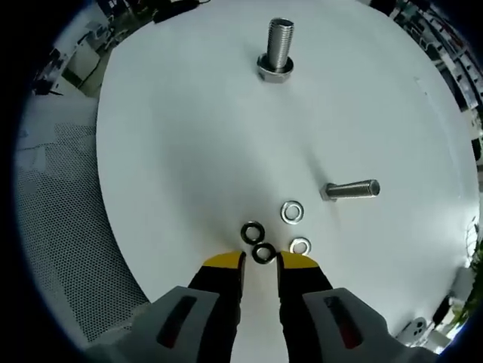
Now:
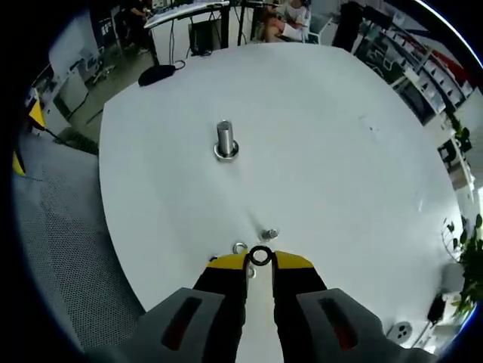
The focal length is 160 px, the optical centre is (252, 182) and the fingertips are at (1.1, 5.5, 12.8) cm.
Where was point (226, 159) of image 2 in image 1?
[274, 76]
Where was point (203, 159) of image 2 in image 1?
[239, 77]
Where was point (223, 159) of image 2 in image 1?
[270, 76]
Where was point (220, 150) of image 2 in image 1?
[268, 61]
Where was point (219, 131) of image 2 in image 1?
[273, 30]
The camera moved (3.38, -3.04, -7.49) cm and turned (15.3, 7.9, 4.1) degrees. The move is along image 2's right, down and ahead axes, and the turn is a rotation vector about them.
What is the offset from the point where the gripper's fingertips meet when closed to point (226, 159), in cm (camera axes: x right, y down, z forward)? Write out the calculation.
In image 1: (274, 76)
Lens distortion: too large to triangulate
Estimated depth ≈ 22.5 cm
Right of the camera = (x − centre x) × depth / focal length = (226 − 252) × 22.5 / 160 = -3.7 cm
Down from the camera = (y − centre y) × depth / focal length = (159 − 182) × 22.5 / 160 = -3.2 cm
Offset = (right, down, depth) − fingertips = (-3.7, -3.2, 22.5) − (1.1, 5.5, 12.8) = (-4.8, -8.7, 9.7) cm
Between the fingers? no
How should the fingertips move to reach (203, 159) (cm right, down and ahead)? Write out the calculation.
In image 1: (239, 77)
Lens distortion: too large to triangulate
Estimated depth ≈ 23.2 cm
Right of the camera ≈ -7.4 cm
Down from the camera ≈ -3.5 cm
Offset = (right, down, depth) − fingertips = (-7.4, -3.5, 23.2) − (1.1, 5.5, 12.8) = (-8.5, -9.0, 10.4) cm
Between the fingers? no
